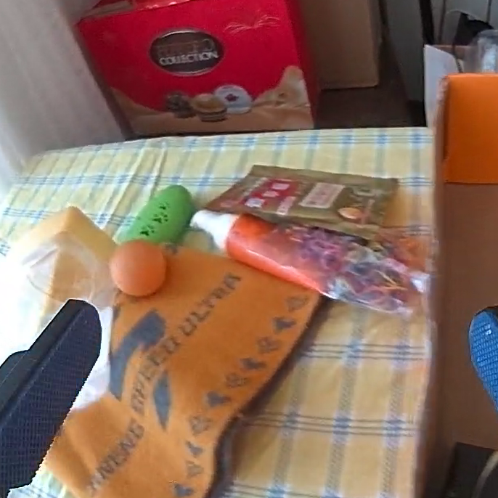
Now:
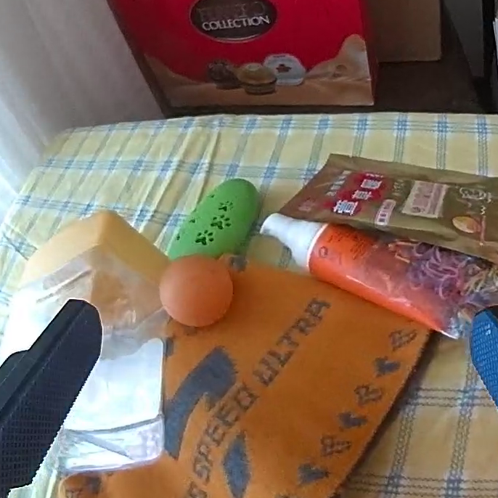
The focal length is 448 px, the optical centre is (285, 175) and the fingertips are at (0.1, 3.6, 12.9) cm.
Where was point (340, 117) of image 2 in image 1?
[263, 136]
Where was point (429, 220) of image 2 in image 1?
[320, 210]
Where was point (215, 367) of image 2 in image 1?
[150, 324]
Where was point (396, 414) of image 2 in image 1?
[294, 363]
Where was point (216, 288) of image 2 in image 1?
[153, 266]
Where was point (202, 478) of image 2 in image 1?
[139, 412]
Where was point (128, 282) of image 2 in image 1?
[88, 263]
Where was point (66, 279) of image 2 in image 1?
[37, 257]
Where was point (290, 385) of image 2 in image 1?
[206, 336]
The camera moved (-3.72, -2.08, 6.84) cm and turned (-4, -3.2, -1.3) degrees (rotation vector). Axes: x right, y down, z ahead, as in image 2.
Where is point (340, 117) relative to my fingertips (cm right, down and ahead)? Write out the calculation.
Same point in image 1: (263, 136)
Lens distortion: small
Without the rotation = (263, 136) rotated by (4, 3.2, 1.3) degrees = (289, 104)
Parallax in x = 289 - 340 = -51 px
Pixels from centre = 289 - 285 = 4 px
Depth = (focal length * move right - pixels from centre * move ahead) / parallax = (448 * (-3.72) - 4 * 6.84) / (-51) = (-1666.56 - 27.36) / (-51) = -1693.92 / (-51) = 33.2 cm
Right of the camera = (x - centre x) * depth / focal length = (340 - 285) * 33.2 / 448 = 4.1 cm
Down from the camera = (y - centre y) * depth / focal length = (117 - 175) * 33.2 / 448 = -4.3 cm
From the fingertips = (right, down, depth) - fingertips = (4.1, -4.3, 33.2) - (0.1, 3.6, 12.9) = (4.0, -7.9, 20.3) cm
Would closing now pinch that exact spot? no
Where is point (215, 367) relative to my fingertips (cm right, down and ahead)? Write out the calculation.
Same point in image 1: (150, 324)
Lens distortion: significant, but it mostly cancels in the depth
Without the rotation = (150, 324) rotated by (4, 3.2, 1.3) degrees = (176, 285)
Parallax in y = 285 - 367 = -82 px
Pixels from centre = 285 - 175 = 110 px
Depth = (focal length * move down - pixels from centre * move ahead) / parallax = (448 * (-2.08) - 110 * 6.84) / (-82) = (-931.84 - 752.4) / (-82) = -1684.24 / (-82) = 20.5 cm
Right of the camera: about -3.4 cm
Down from the camera: about 9.5 cm
From the fingertips = (right, down, depth) - fingertips = (-3.4, 9.5, 20.5) - (0.1, 3.6, 12.9) = (-3.5, 5.9, 7.6) cm
Would closing now pinch that exact spot? no
